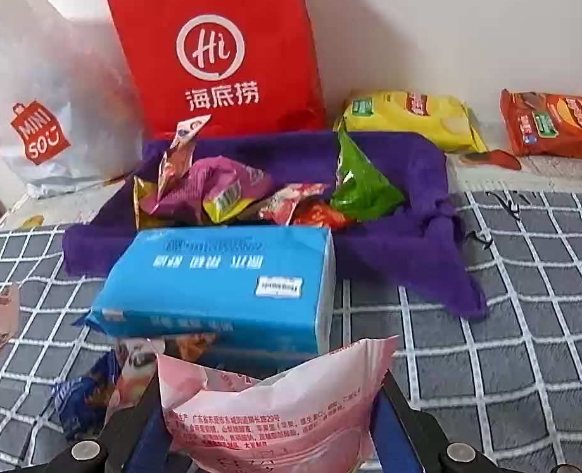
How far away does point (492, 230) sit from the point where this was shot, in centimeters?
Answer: 31.6 cm.
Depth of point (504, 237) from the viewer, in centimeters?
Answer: 30.7 cm.
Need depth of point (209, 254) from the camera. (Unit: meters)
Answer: 0.254 m.
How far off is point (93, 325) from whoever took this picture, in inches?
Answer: 11.5 in.
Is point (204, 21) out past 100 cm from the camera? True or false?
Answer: False.
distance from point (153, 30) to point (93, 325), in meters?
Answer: 0.343 m.
